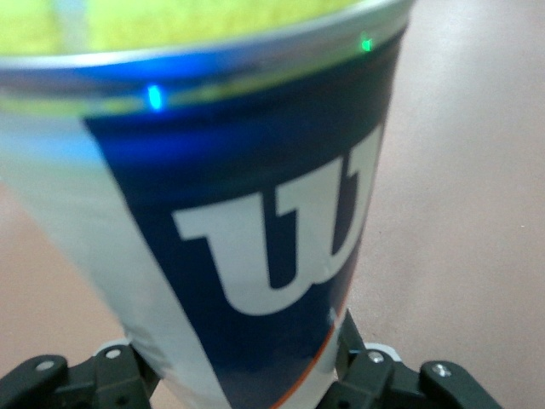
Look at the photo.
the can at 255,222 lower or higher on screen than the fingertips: higher
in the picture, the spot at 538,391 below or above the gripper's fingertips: below
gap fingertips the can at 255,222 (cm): 12.5
